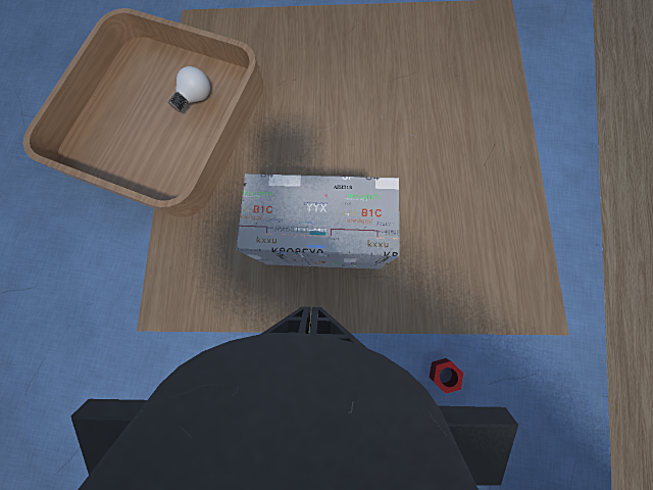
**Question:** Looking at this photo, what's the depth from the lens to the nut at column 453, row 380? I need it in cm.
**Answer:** 19.1

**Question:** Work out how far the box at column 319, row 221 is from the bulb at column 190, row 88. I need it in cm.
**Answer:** 18.0

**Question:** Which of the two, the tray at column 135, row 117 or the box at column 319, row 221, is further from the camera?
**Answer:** tray

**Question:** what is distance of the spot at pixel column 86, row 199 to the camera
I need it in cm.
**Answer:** 23.3

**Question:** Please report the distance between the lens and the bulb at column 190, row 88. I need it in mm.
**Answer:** 224

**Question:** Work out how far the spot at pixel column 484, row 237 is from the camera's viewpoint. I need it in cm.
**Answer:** 21.5

